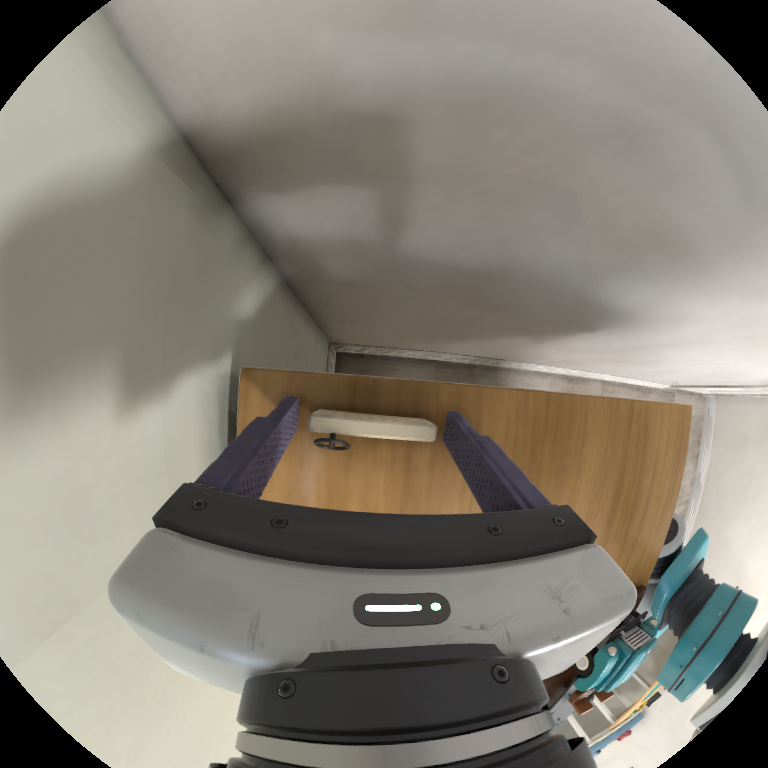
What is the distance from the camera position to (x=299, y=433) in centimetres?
21.6

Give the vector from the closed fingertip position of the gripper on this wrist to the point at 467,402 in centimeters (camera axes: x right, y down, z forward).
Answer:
(7.7, -1.1, 2.0)

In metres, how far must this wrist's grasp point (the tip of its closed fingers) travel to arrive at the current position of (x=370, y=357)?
0.866

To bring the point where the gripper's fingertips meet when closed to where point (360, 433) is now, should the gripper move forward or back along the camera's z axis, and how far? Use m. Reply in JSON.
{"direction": "back", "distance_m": 0.024}

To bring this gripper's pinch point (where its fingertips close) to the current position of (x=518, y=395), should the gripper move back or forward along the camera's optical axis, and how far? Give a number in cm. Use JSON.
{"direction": "forward", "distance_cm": 2.4}

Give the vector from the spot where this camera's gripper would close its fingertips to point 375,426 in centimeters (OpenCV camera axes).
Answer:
(0.3, 0.1, -2.4)

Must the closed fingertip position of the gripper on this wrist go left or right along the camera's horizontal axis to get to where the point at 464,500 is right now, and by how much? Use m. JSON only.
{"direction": "right", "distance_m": 0.078}

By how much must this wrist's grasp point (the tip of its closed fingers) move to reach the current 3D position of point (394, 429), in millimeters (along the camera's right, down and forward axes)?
(15, 4, -23)

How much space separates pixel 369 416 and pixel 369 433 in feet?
0.067

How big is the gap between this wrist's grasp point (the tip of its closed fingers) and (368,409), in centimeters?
1.6

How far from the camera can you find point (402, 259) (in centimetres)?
28.5

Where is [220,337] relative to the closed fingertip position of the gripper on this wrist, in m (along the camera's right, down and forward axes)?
(-0.129, -0.065, 0.003)

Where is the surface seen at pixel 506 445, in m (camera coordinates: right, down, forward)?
(0.107, 0.054, 0.229)

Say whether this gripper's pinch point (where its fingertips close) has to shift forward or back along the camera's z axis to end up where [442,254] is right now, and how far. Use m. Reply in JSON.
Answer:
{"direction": "forward", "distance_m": 0.056}

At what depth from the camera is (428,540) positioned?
64mm

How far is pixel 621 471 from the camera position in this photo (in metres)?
0.242

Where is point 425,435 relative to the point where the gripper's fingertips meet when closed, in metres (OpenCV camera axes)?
(0.036, 0.008, -0.021)

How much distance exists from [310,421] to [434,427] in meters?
0.082

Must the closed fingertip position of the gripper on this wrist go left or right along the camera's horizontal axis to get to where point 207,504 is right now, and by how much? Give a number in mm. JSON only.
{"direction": "left", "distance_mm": 40}

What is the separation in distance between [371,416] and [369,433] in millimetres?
21
